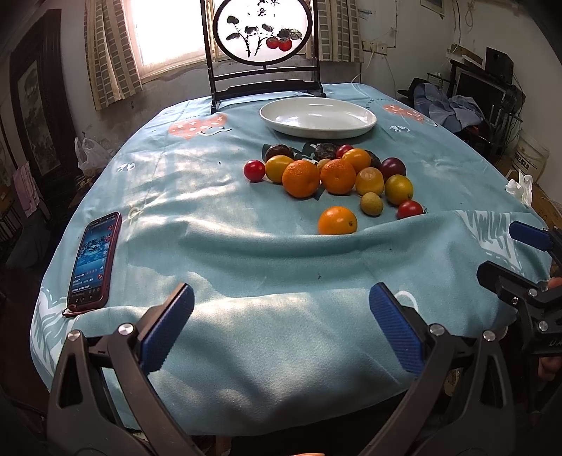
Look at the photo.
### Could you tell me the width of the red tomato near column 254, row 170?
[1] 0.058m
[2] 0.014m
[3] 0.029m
3

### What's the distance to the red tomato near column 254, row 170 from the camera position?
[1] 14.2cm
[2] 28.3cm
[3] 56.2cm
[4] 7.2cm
2

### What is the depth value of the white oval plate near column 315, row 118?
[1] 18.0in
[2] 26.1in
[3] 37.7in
1

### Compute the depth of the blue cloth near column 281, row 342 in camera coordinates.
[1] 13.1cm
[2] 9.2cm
1

